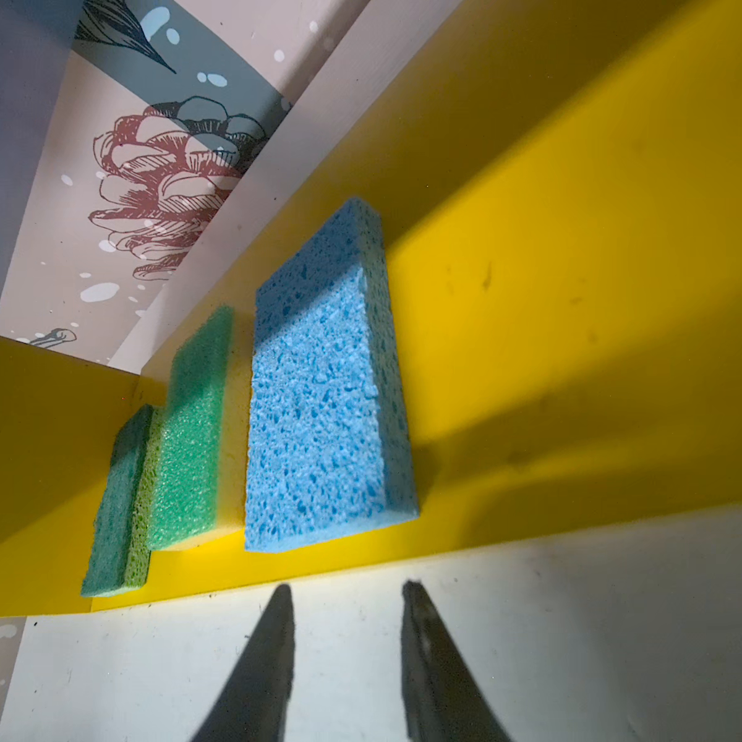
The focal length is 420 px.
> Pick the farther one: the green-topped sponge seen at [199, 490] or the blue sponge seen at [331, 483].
green-topped sponge
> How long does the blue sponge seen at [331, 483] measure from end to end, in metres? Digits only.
0.11
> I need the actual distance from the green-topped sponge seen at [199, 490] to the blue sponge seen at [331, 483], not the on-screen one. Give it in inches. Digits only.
4
